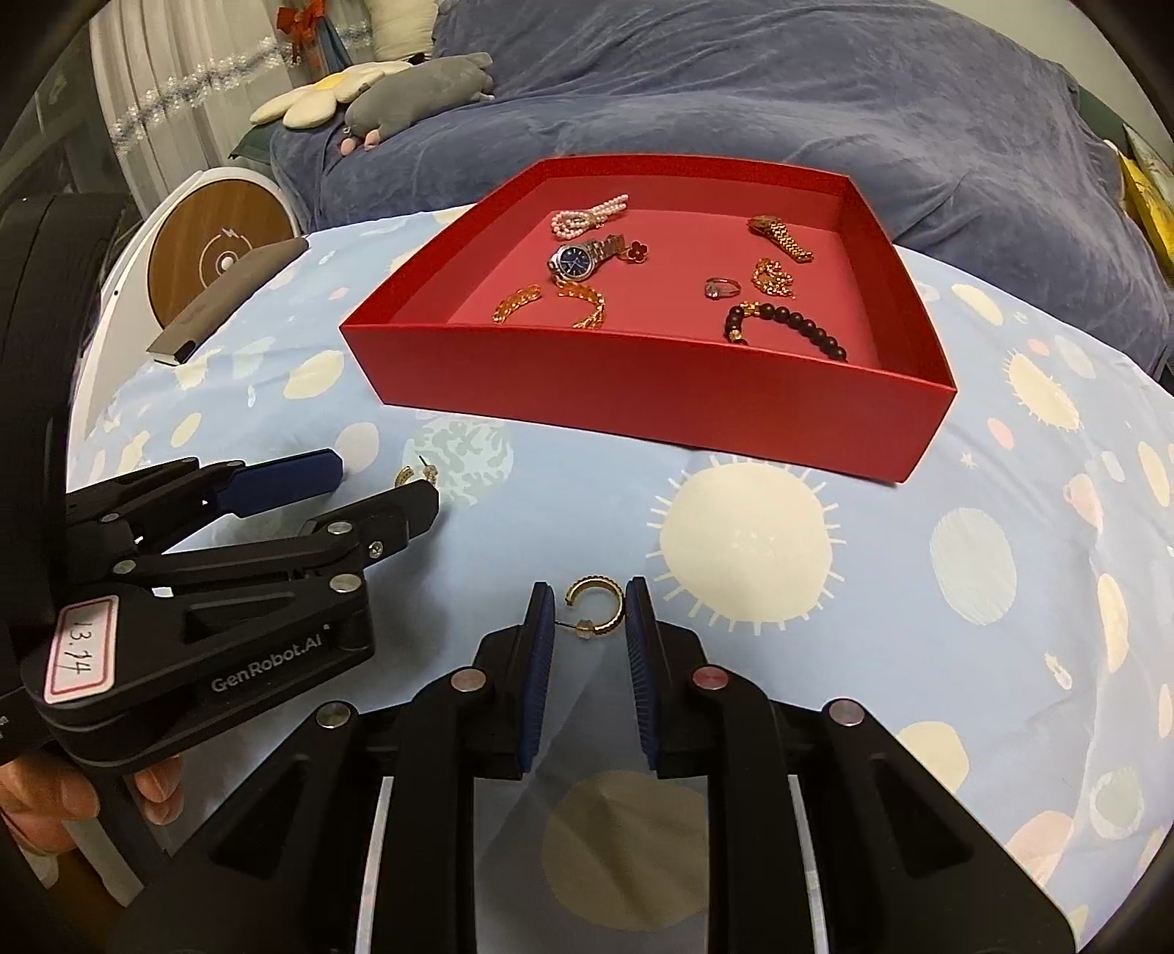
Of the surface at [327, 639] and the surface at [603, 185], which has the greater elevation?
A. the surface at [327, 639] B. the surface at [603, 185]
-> A
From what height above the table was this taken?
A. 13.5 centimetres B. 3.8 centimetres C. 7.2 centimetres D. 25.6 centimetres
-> A
